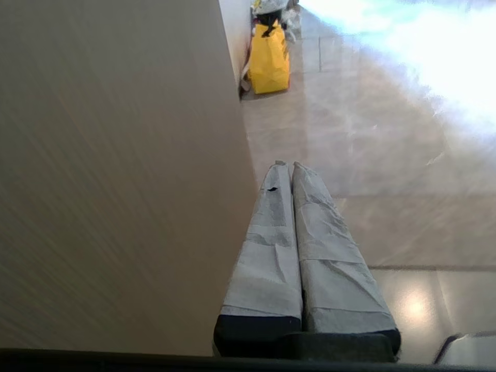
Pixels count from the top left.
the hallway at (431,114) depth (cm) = 127.6
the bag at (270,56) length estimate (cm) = 29.6
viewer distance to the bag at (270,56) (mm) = 1395
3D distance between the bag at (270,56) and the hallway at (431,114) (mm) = 674
